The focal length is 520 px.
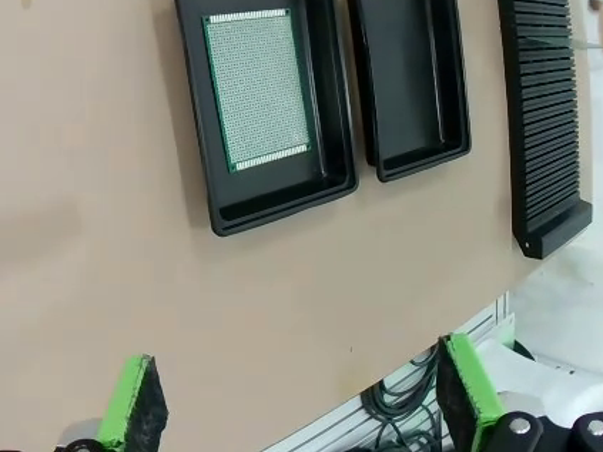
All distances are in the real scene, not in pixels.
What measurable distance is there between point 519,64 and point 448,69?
14.7 centimetres

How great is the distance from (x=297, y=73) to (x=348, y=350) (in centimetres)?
26.6

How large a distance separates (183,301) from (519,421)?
317 mm

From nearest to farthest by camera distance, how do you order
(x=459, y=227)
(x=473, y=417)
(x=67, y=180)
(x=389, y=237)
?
(x=473, y=417), (x=67, y=180), (x=389, y=237), (x=459, y=227)

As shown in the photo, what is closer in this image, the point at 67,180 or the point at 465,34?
the point at 67,180

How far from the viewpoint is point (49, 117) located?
300 mm

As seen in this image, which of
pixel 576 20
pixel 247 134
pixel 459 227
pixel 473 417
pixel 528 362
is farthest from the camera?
pixel 528 362

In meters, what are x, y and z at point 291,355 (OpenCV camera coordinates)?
(-0.009, 0.116, 0.453)

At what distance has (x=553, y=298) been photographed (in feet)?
6.21

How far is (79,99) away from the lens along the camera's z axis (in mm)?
309

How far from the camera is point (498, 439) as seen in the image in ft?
0.30

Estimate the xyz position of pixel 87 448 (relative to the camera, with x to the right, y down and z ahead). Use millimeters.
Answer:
(-46, 49, 99)

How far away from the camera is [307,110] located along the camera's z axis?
16.56 inches

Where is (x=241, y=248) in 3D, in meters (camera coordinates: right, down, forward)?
(-0.047, 0.018, 0.404)

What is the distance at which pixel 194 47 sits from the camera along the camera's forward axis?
35.1 centimetres

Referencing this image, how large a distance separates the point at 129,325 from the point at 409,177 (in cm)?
30.5

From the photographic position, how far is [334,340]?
482 mm

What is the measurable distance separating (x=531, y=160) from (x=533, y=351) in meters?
1.71

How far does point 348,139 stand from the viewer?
16.50 inches

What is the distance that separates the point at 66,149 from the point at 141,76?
72mm

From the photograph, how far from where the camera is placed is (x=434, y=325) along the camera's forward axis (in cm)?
57.6

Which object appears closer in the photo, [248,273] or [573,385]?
[248,273]

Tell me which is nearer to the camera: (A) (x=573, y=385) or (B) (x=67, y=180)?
(B) (x=67, y=180)
